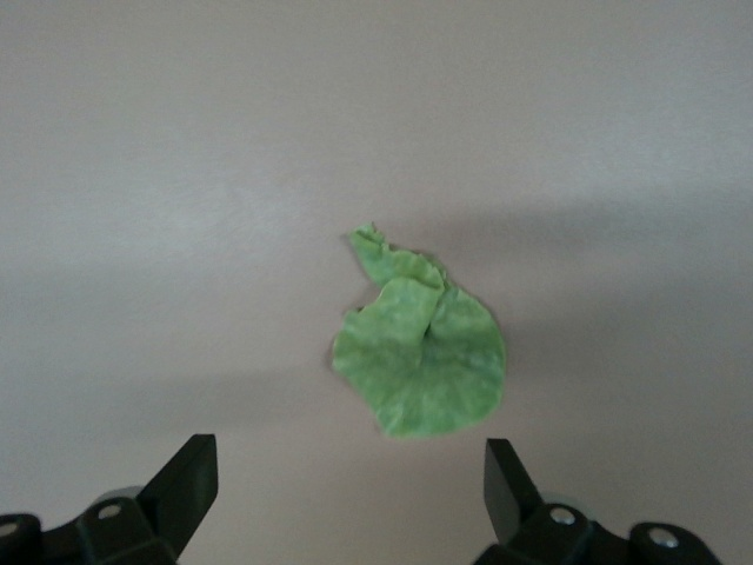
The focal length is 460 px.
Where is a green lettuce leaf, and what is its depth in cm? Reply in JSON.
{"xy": [419, 352], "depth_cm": 29.6}
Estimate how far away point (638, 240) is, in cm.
29.1
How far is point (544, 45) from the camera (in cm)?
27.6
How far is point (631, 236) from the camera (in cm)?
29.1
